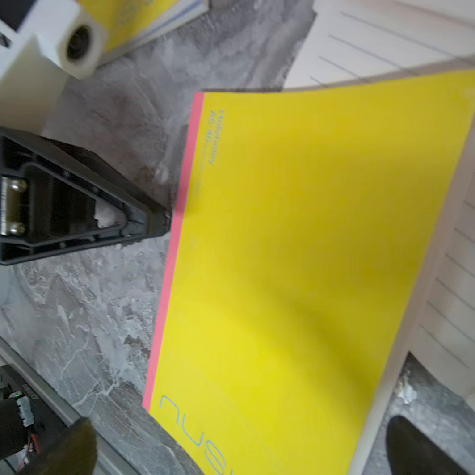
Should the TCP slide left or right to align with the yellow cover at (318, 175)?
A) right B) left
A
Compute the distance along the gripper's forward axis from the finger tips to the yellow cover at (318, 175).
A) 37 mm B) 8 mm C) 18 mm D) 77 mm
D
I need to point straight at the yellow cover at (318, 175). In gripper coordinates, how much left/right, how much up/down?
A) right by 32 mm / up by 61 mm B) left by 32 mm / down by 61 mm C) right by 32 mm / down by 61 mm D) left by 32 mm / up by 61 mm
A
